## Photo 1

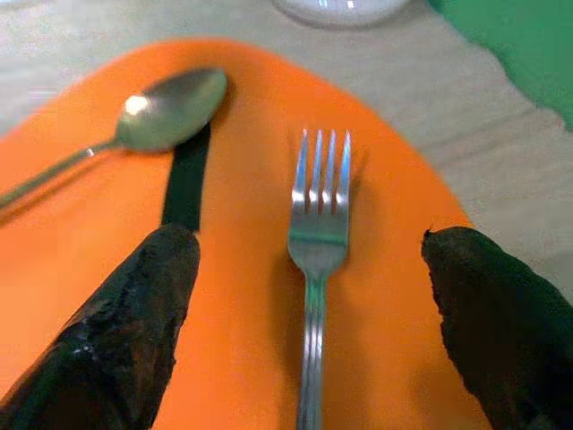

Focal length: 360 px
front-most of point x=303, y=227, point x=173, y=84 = point x=303, y=227
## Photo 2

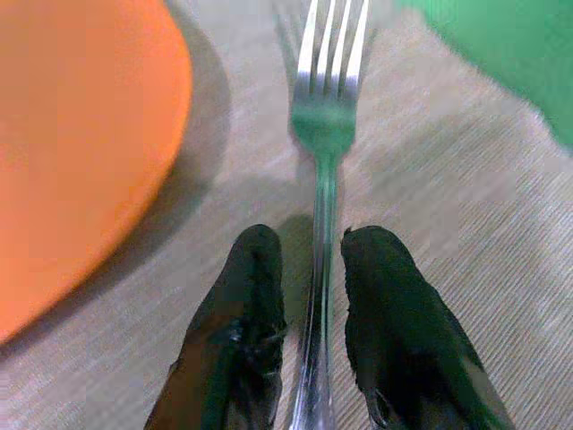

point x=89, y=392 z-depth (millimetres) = 98
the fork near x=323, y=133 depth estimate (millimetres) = 134
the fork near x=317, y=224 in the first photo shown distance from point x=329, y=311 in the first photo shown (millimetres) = 35
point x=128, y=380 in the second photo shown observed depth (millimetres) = 100
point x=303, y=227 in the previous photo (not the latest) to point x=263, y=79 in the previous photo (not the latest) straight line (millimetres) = 91
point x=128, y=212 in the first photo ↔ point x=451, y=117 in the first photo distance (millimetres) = 169
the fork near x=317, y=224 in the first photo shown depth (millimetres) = 148
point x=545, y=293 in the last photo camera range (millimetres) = 125
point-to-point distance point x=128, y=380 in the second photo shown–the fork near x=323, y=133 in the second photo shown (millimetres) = 101
